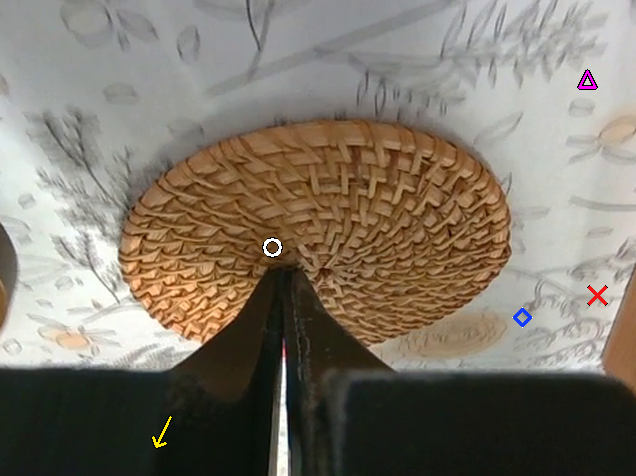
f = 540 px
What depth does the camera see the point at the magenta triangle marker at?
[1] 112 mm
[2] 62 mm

[1] 112 mm

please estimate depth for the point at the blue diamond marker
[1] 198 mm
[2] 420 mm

[1] 198 mm

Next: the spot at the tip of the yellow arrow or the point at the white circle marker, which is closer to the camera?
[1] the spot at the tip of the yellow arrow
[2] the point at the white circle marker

[1] the spot at the tip of the yellow arrow

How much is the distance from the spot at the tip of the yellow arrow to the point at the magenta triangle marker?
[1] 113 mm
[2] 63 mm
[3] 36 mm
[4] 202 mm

[1] 113 mm

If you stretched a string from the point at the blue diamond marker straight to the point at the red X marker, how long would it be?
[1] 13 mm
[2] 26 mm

[2] 26 mm

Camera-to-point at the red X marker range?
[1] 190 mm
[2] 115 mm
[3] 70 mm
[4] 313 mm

[1] 190 mm

